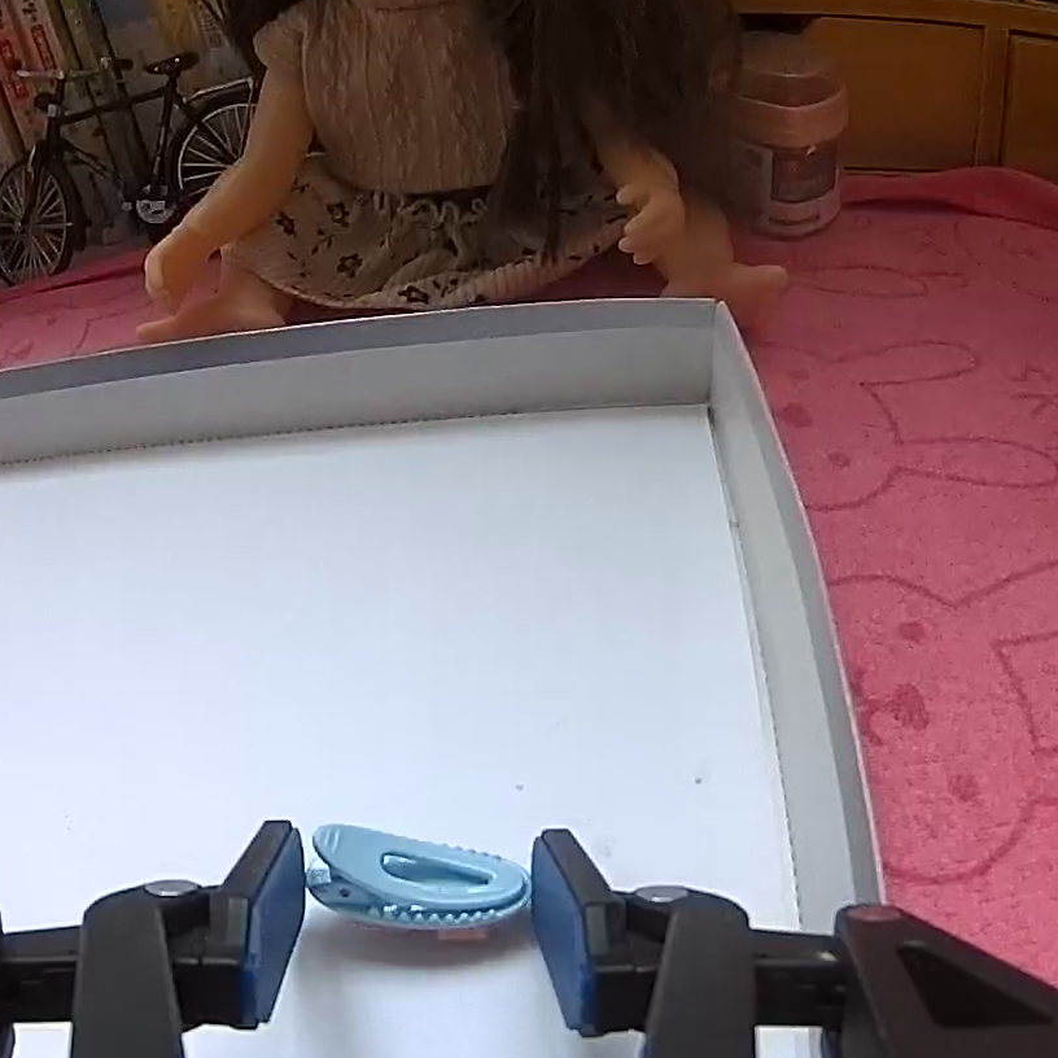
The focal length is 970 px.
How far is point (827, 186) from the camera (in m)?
0.317
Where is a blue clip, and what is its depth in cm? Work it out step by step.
Location: (379, 879)
Endpoints: (408, 926), (426, 843)
Size in the image = sqrt((426 - 408)^2 + (926 - 843)^2) = 85 px
Actual size ≈ 1.5 cm
Depth = focal length * actual size / size in the image = 970 * 1.5 / 85 = 17.1 cm
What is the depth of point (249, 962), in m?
0.095
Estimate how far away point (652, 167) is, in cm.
27.3
